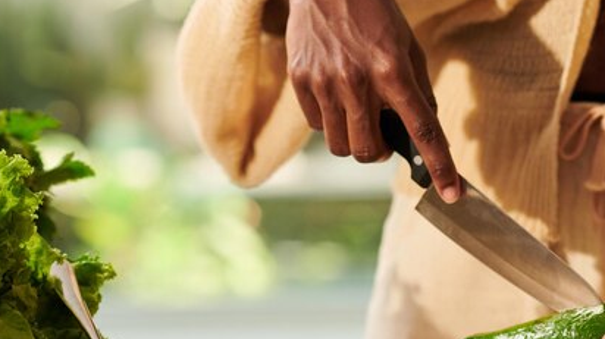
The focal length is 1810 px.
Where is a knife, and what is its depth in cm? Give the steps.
Position in the image: (491, 234)
Opposite edges: (379, 125), (599, 304)
Size in the image = √((599 - 379)² + (304 - 125)²) = 284 px
True size ≈ 19.7 cm
Distance = focal length · true size / size in the image = 1810 · 19.7 / 284 = 125.6 cm
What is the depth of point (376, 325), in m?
1.447
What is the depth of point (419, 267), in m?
1.411
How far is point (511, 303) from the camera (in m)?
1.396
